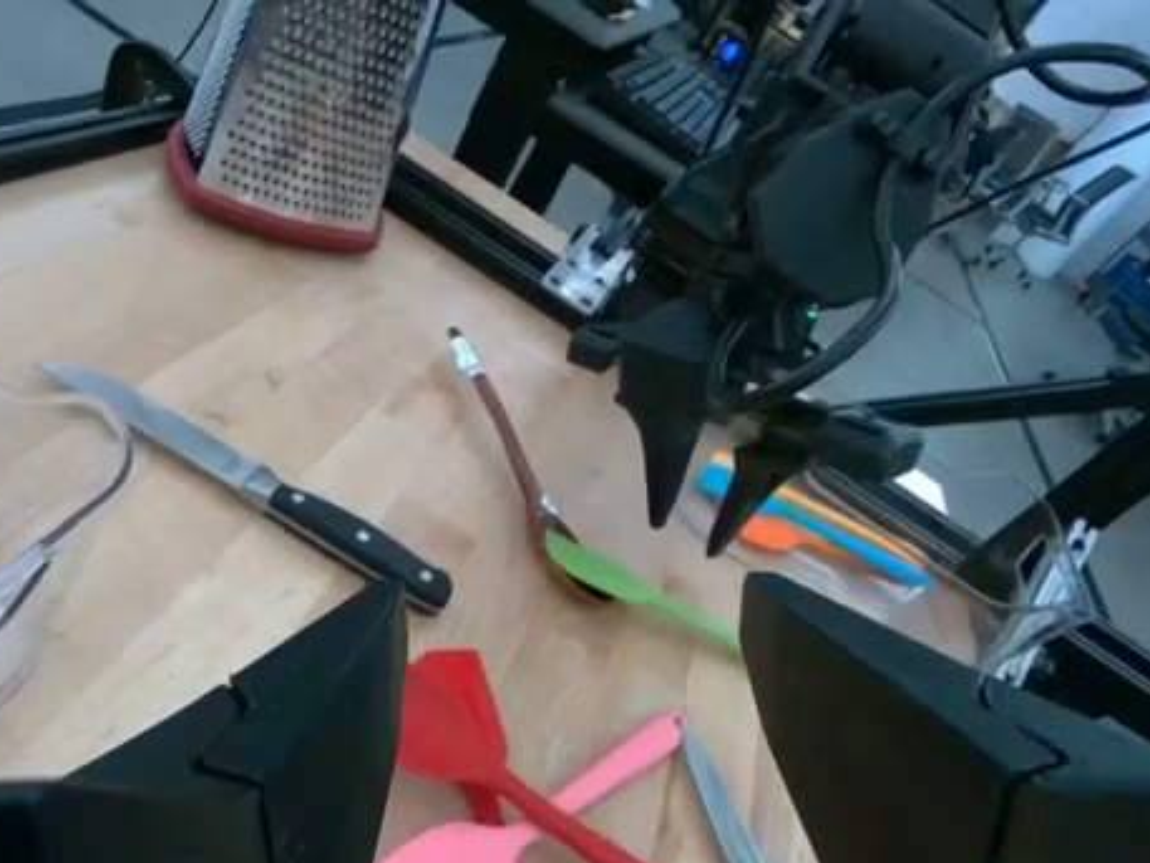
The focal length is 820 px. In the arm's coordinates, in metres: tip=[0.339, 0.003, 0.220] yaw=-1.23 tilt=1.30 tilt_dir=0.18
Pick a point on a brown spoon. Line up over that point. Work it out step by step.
Brown spoon: pixel (504, 431)
Going straight down, the gripper lands: below the image
Offset right in the image: about 0.098 m
Offset up in the image: about 0.333 m
Image right, in the arm's axes = (cos(yaw), sin(yaw)) = (cos(-1.23), sin(-1.23)) = (0.334, -0.942)
Image up, in the arm's axes = (-sin(yaw), cos(yaw)) = (0.942, 0.334)
Move = offset right * image right + offset up * image up = 0.098 * (0.334, -0.942) + 0.333 * (0.942, 0.334) = (0.346, 0.019) m
Target = tip + move = (0.339, 0.003) + (0.346, 0.019) = (0.685, 0.022) m
Distance to move = sqrt(0.346^2 + 0.019^2) = 0.347 m
Lined up already (within 0.02 m)? 0.347 >= 0.02, so no
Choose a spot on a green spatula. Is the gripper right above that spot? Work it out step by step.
Green spatula: pixel (625, 584)
Going straight down, the gripper lands: below the image
Offset right in the image: about 0.174 m
Offset up in the image: about 0.240 m
Image right, in the arm's axes = (cos(yaw), sin(yaw)) = (cos(-1.23), sin(-1.23)) = (0.334, -0.942)
Image up, in the arm's axes = (-sin(yaw), cos(yaw)) = (0.942, 0.334)
Move = offset right * image right + offset up * image up = 0.174 * (0.334, -0.942) + 0.240 * (0.942, 0.334) = (0.284, -0.084) m
Target = tip + move = (0.339, 0.003) + (0.284, -0.084) = (0.623, -0.081) m
Distance to move = sqrt(0.284^2 + (-0.084)^2) = 0.296 m
Lined up (within 0.02 m)? 0.296 >= 0.02, so no
